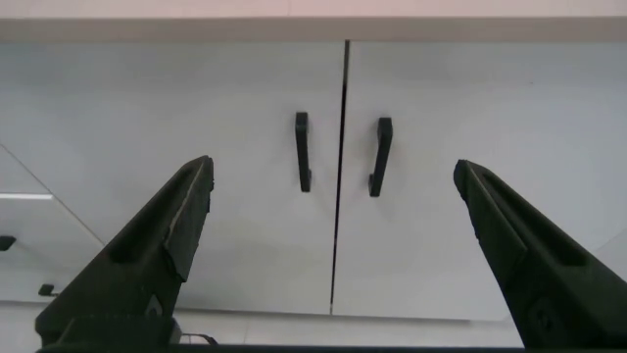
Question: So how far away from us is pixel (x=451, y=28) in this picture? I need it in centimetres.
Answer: Its depth is about 22.9 cm.

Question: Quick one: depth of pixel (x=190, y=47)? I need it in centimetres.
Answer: Around 25.0 cm.

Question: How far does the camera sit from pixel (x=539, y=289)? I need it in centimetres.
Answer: Estimated at 7.9 cm.

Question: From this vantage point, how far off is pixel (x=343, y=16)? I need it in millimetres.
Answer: I'd estimate 222 mm.

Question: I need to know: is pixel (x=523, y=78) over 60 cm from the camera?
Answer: nope

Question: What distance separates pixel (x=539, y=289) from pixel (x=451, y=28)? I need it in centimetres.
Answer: Close to 20.7 cm.

